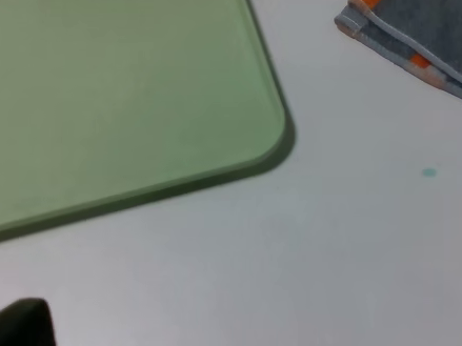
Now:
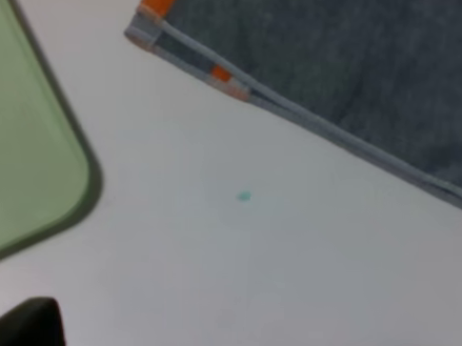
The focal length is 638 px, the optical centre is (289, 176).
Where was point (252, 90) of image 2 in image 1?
[448, 78]
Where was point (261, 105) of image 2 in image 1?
[456, 93]
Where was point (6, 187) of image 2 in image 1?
[212, 135]
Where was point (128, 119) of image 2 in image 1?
[326, 93]
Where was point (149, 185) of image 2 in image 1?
[337, 150]
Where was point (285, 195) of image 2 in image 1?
out of view
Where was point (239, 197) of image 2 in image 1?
[423, 172]
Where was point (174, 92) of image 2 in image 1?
[371, 74]
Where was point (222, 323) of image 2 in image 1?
[391, 284]
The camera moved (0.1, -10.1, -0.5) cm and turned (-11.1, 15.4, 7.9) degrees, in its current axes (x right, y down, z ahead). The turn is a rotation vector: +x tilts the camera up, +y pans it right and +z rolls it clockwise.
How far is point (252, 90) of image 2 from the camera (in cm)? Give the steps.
Match in image 1: (448, 78)
Lens distortion: small
Corrected for the turn = (448, 78) rotated by (11.1, -15.4, -7.9) degrees = (253, -60)
Parallax in y = -60 - 90 = -150 px
Pixels from centre = -60 - 176 = -236 px
Depth = (focal length * move down - pixels from centre * move ahead) / parallax = (638 * (-10.1) - (-236) * (-0.5)) / (-150) = (-6443.8 - 118) / (-150) = -6561.8 / (-150) = 43.7 cm
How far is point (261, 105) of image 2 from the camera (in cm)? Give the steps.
Match in image 1: (456, 93)
Lens distortion: small
Corrected for the turn = (456, 93) rotated by (11.1, -15.4, -7.9) degrees = (263, -44)
Parallax in y = -44 - 105 = -149 px
Pixels from centre = -44 - 176 = -220 px
Depth = (focal length * move down - pixels from centre * move ahead) / parallax = (638 * (-10.1) - (-220) * (-0.5)) / (-149) = (-6443.8 - 110) / (-149) = -6553.8 / (-149) = 44.0 cm
